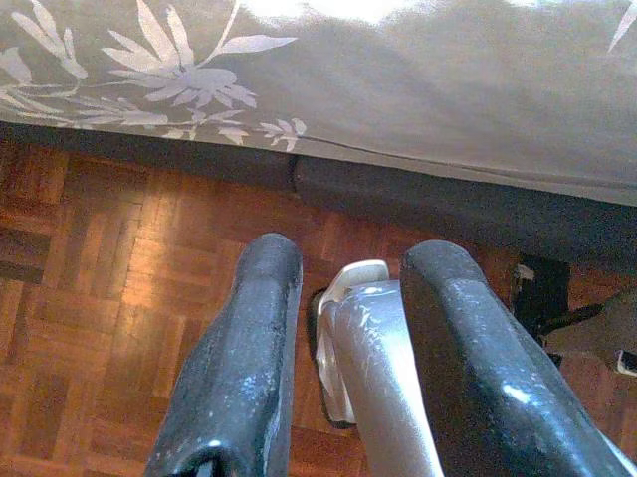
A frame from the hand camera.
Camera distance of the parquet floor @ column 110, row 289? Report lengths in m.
Somewhere near 0.666 metres.
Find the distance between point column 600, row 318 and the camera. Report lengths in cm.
It's roughly 44.8 centimetres from the lens.
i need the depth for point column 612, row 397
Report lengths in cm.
Around 66.1 centimetres.
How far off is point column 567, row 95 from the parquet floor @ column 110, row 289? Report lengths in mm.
My estimate is 676 millimetres.
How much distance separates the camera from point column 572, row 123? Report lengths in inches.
About 8.9 inches.
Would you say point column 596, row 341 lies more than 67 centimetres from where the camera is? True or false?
False
